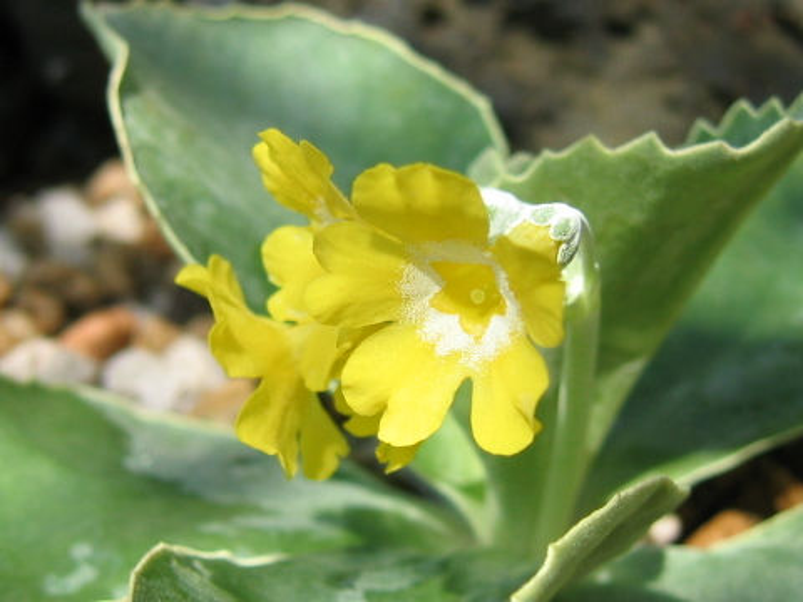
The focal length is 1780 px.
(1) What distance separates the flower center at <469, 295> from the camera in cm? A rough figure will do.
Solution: 14 centimeters
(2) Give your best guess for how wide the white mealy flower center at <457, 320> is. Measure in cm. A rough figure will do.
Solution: 1 centimeter
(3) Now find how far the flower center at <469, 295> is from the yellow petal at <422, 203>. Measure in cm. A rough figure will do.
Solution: 1 centimeter
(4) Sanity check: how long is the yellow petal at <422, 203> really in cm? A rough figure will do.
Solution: 1 centimeter
